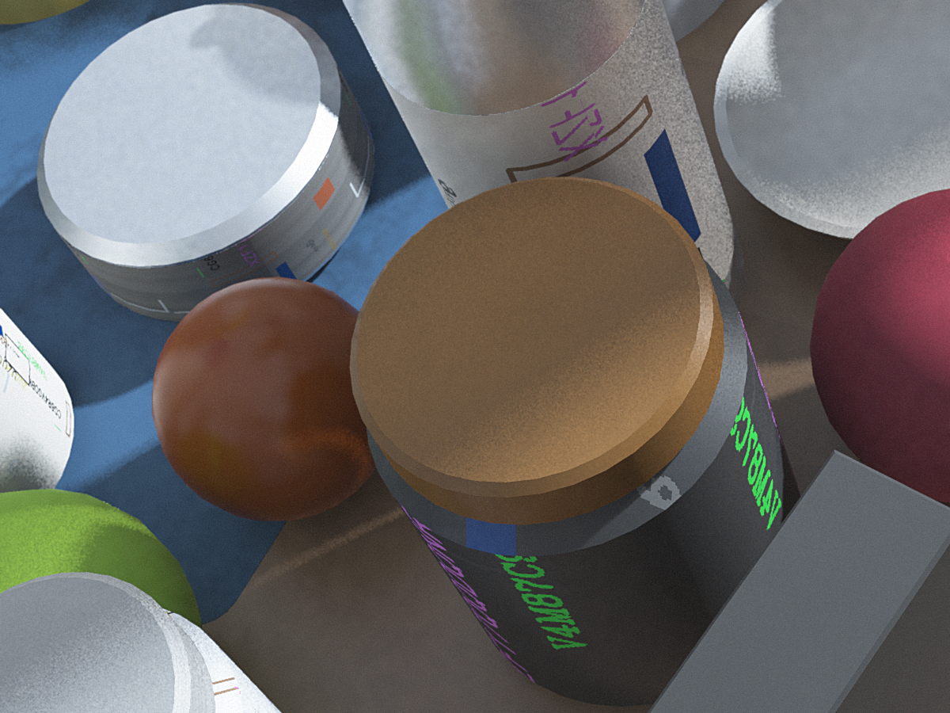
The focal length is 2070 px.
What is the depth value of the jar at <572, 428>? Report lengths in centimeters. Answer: 37.4 cm
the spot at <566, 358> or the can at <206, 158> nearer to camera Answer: the spot at <566, 358>
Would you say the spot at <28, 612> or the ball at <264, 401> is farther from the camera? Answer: the ball at <264, 401>
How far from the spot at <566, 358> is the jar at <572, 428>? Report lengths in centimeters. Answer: 1.5 cm
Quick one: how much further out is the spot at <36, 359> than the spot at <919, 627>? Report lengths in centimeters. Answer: 16.3 cm
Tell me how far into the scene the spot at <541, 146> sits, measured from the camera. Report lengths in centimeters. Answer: 41.6 cm
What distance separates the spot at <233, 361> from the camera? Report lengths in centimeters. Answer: 46.0 cm
